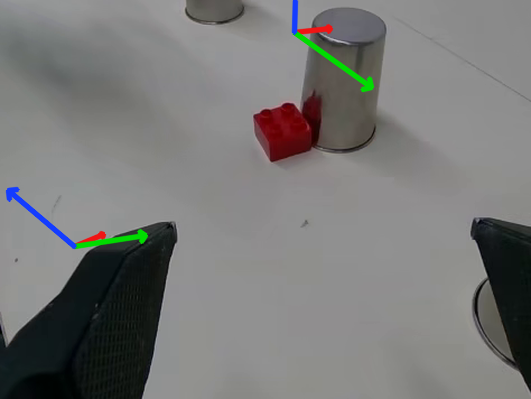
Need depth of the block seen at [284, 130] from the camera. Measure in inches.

roughly 11.4 in

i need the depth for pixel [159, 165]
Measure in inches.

roughly 11.6 in

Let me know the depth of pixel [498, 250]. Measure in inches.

roughly 3.6 in

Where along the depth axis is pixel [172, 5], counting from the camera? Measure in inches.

roughly 17.3 in

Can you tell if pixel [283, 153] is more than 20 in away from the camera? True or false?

false

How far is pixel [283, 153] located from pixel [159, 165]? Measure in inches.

roughly 3.2 in

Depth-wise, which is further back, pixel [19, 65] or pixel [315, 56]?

pixel [19, 65]

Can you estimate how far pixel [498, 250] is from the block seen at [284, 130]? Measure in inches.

roughly 8.2 in

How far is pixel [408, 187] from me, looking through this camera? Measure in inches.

roughly 11.0 in

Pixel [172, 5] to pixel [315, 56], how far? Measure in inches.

roughly 9.3 in

